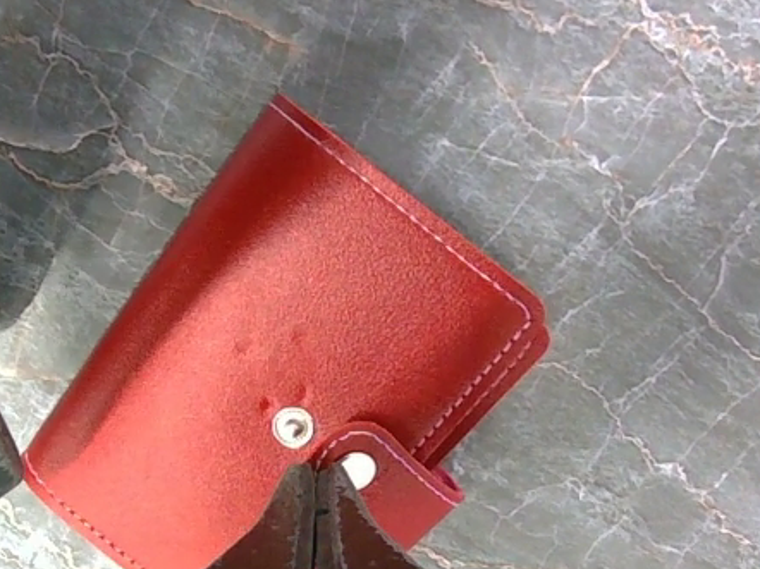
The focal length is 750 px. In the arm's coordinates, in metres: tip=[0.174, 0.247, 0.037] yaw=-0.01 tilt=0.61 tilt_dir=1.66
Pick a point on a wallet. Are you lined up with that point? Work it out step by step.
Wallet: at (320, 339)
Where the gripper would land if lowered straight down: (327, 425)
Error right in the picture ≈ 0.000 m
Error up in the picture ≈ 0.026 m
Picture right, in the arm's axes = (cos(yaw), sin(yaw)) = (cos(-0.01), sin(-0.01)) = (1.000, -0.010)
Picture up, in the arm's axes = (-sin(yaw), cos(yaw)) = (0.010, 1.000)
Move = error right * picture right + error up * picture up = 0.000 * (1.000, -0.010) + 0.026 * (0.010, 1.000) = (0.000, 0.026) m
Goal = tip + move = (0.174, 0.247) + (0.000, 0.026) = (0.174, 0.273) m
Distance to move = sqrt(0.000^2 + 0.026^2) = 0.026 m
Lined up (within 0.02 m)? 0.026 >= 0.02, so no
